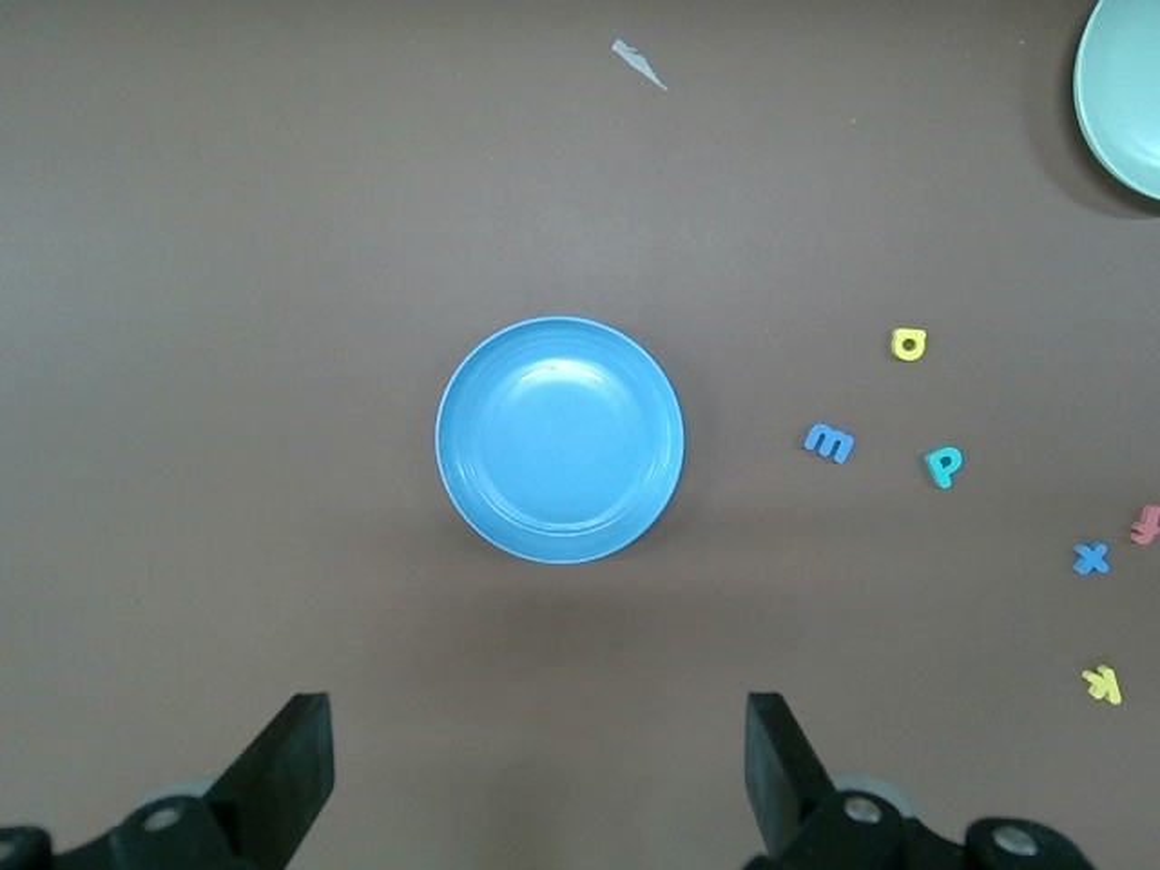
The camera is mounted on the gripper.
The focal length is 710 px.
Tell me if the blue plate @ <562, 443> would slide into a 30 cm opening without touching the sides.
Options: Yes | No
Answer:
Yes
